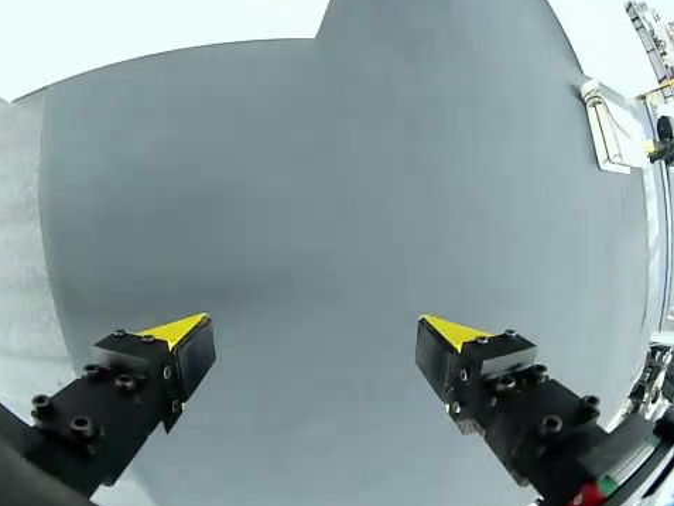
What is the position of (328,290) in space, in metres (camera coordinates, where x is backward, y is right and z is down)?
(-0.262, -0.007, 0.033)

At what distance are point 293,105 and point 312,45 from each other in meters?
0.075

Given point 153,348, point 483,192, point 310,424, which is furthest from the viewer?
point 483,192

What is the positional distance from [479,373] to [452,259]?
237 mm

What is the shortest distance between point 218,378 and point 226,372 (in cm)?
1.1

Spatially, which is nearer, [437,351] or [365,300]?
[437,351]

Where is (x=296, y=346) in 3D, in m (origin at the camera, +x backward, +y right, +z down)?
(-0.257, -0.035, 0.084)

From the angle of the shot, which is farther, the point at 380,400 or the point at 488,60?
the point at 488,60

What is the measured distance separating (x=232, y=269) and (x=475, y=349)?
8.10 inches

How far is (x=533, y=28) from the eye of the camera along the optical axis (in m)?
0.347

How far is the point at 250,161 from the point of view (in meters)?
0.240

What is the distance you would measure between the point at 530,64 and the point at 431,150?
0.970 ft

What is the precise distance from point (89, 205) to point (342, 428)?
0.329 m

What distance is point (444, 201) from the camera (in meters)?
0.289

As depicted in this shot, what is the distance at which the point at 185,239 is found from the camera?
22.9 centimetres

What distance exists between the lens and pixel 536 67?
339 mm

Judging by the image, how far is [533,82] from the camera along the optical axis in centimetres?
33.5

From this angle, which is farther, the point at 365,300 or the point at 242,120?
the point at 365,300

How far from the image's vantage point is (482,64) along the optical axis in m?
0.305

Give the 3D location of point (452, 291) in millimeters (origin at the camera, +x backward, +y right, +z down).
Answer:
(-296, 121, 43)

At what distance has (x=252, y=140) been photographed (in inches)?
9.41

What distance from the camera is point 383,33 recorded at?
0.267 meters

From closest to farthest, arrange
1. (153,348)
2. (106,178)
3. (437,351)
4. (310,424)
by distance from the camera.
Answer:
(153,348)
(437,351)
(106,178)
(310,424)
